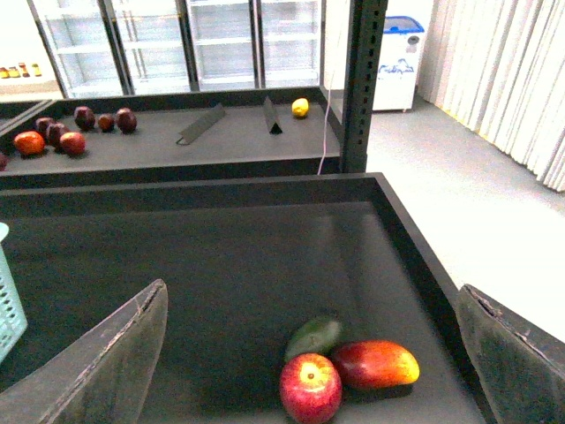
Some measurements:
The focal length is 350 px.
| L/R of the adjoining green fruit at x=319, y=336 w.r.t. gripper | right |
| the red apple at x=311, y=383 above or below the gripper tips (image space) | below |
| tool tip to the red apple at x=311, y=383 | 37.5 cm |
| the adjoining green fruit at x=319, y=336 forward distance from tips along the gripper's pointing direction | 27.7 cm |
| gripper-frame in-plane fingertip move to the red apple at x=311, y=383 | right by 2.6 cm / down by 32.2 cm |
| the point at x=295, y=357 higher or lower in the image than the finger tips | lower |
